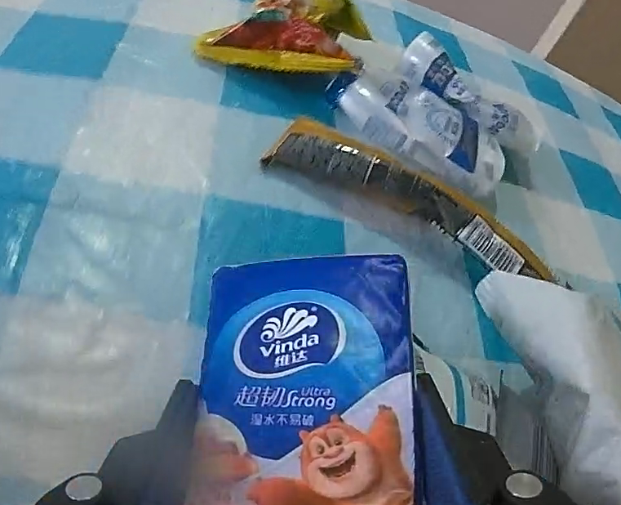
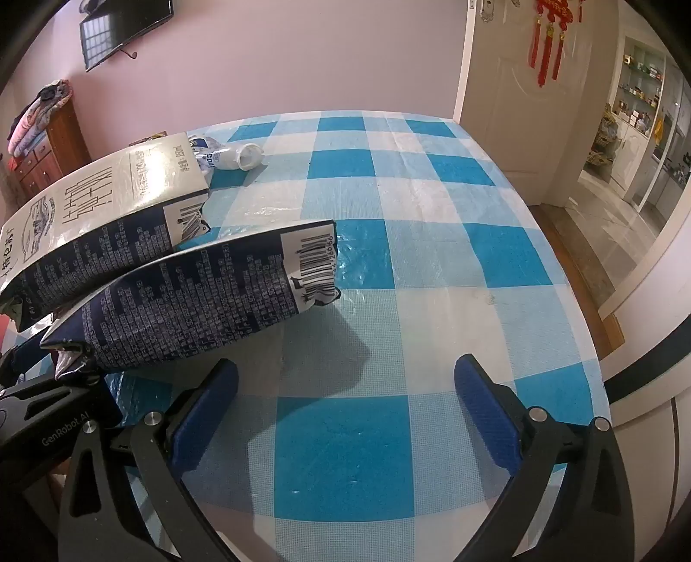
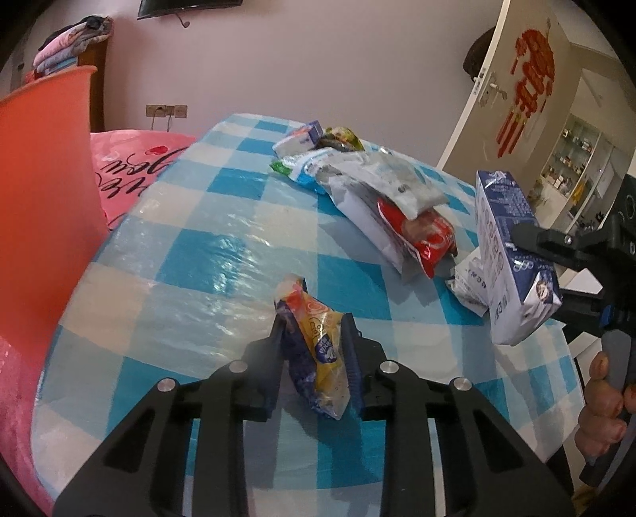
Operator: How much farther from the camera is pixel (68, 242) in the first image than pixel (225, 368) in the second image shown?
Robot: 6.1 cm
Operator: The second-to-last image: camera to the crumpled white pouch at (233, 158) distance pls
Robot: 19.3 cm
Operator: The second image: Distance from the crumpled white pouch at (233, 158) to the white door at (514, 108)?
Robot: 110.3 cm
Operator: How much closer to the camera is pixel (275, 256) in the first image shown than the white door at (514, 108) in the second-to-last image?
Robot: 54.5 cm
